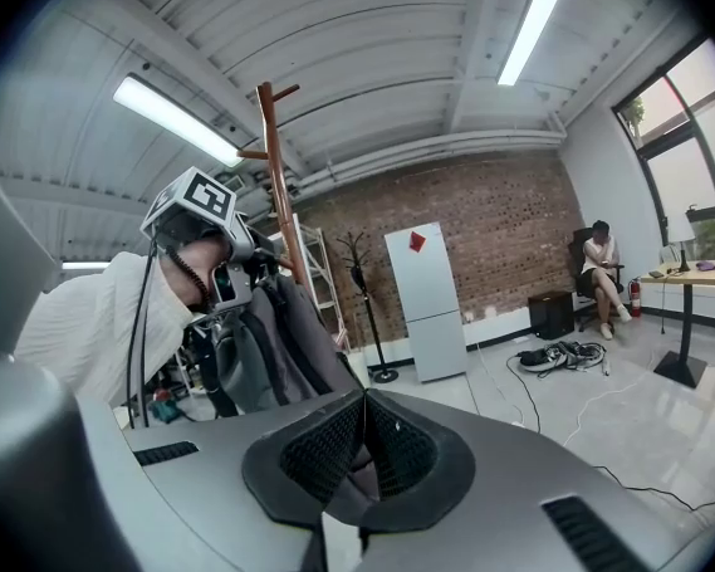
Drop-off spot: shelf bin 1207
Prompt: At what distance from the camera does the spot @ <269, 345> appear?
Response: approximately 0.19 metres

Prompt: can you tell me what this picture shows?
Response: A fisheye view over a grey gripper in a room with a brick wall, a fridge, coat stands, a person sitting on a chair at the right, and someone in white close by on the left next to a device with a square black-and-white marker.

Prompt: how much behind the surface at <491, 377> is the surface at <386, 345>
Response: approximately 0.87 metres

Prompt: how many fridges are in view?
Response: one

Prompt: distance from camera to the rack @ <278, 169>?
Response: approximately 0.34 metres

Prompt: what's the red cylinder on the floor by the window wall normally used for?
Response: putting out fires

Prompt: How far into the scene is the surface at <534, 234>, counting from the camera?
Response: approximately 1.73 metres

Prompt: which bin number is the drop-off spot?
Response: bin 1207

